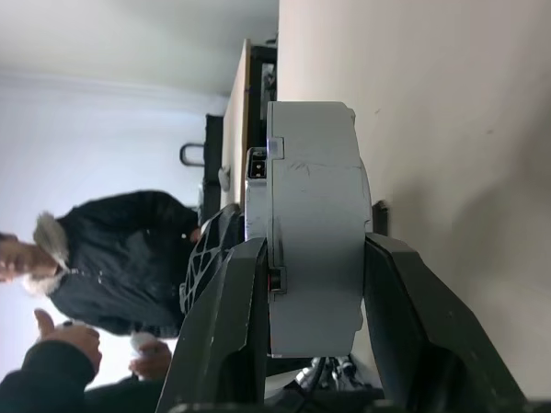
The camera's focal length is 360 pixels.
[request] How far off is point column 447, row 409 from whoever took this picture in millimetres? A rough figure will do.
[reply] ~61 millimetres
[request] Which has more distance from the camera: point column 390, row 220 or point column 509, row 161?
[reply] point column 390, row 220
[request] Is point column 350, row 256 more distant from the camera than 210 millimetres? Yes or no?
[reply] no
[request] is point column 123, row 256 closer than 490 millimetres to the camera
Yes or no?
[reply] no
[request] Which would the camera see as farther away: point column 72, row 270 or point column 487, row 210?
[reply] point column 72, row 270
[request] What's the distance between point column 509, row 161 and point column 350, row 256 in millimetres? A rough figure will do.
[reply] ~104 millimetres
